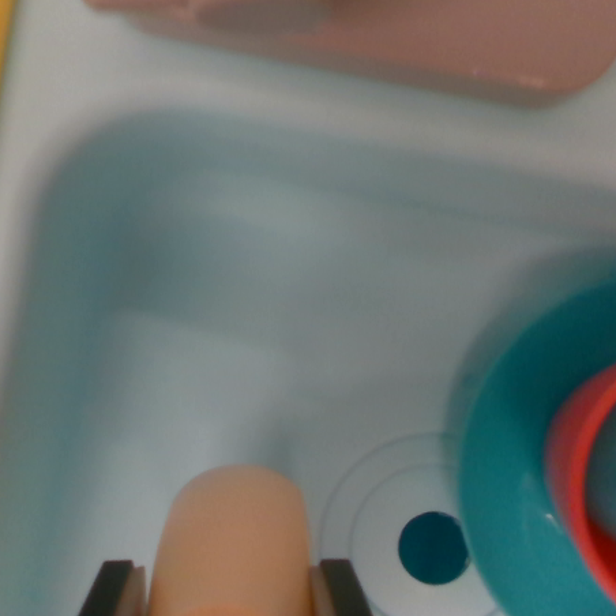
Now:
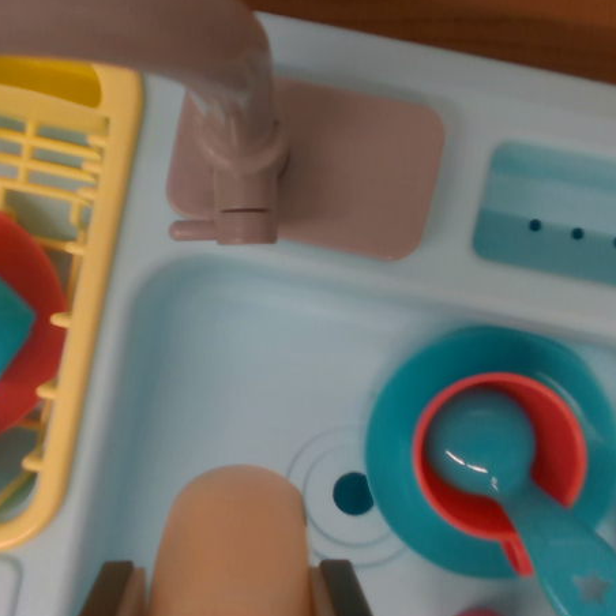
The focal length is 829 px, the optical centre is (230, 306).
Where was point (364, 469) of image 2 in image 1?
[454, 507]
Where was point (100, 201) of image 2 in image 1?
out of view
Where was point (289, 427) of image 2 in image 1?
[326, 435]
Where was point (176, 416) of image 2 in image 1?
[139, 418]
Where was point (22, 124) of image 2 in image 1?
out of view
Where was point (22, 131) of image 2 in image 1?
out of view
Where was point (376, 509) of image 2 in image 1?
[474, 571]
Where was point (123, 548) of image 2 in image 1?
out of view
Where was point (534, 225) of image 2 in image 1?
out of view
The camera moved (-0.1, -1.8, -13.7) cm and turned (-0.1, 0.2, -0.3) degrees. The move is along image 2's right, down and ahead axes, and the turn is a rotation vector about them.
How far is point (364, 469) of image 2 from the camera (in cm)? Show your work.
In image 1: (454, 507)
Lens distortion: small
Without the rotation = (454, 507) rotated by (0.1, -0.2, 0.3) degrees = (450, 506)
Shift in x = 450 - 364 = 86 px
Pixels from centre = 450 - 230 = 220 px
Depth = (focal length · move right - pixels from centre · move ahead) / shift = (829 · (-0.1) - 220 · (-13.7)) / 86 = (-82.9 - (-3014)) / 86 = 2931.1 / 86 = 34.1 cm
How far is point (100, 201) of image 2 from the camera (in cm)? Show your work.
In image 1: out of view, so can't triangulate
Estimated depth ≈ 27.5 cm
